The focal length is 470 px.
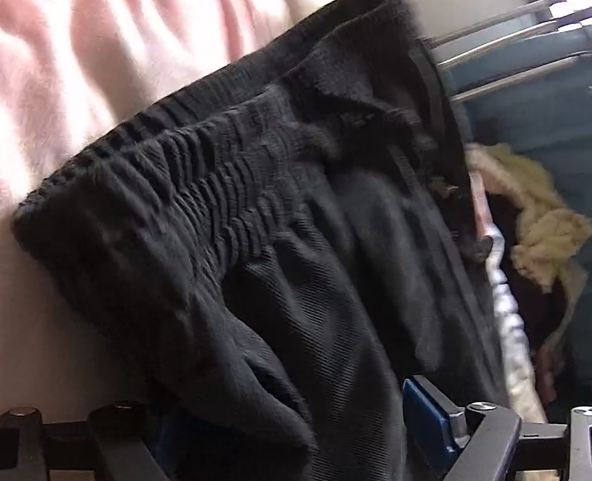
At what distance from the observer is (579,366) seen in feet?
6.137

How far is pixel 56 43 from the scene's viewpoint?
0.409 feet

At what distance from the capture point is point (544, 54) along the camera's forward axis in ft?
3.633

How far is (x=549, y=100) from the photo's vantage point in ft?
4.502

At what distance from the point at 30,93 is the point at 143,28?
60 millimetres

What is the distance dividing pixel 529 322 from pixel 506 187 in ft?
1.384

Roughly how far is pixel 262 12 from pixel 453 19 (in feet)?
4.590

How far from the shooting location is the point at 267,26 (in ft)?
0.843

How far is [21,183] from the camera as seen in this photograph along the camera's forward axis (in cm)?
10.7

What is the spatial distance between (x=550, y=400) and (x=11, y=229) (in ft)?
5.187

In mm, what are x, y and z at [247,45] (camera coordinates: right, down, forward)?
(-25, -100, 228)

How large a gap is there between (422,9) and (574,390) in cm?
178.2

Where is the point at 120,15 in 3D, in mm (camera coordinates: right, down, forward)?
(-63, -82, 150)

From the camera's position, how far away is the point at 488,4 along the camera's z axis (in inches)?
52.58

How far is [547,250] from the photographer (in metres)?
1.276

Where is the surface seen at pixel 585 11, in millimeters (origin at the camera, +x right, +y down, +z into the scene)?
(750, -618, 964)

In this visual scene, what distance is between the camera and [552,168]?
1.492 m
